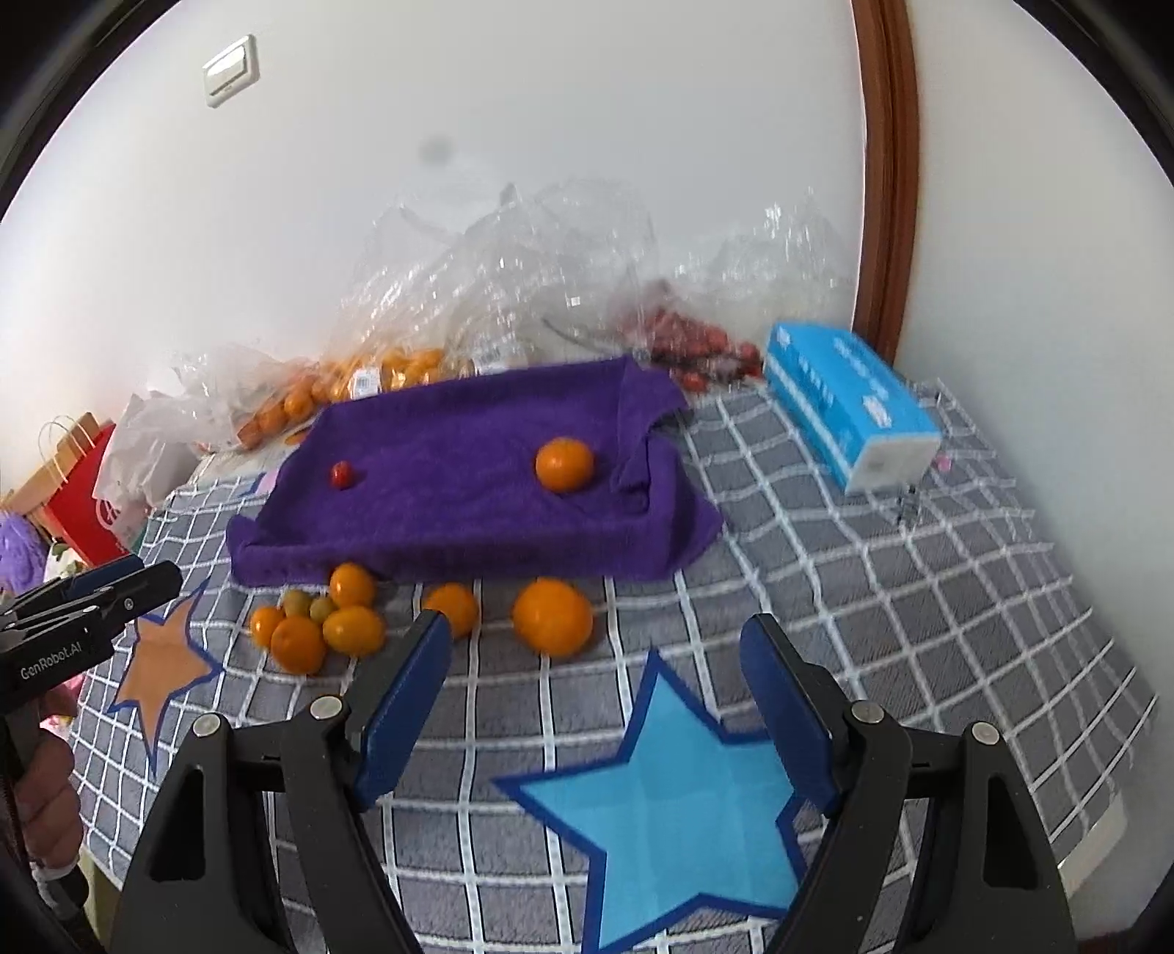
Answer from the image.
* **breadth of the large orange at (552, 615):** 4.4 cm
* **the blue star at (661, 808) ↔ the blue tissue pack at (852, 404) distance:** 27.7 cm
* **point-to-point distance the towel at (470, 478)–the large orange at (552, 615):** 16.9 cm
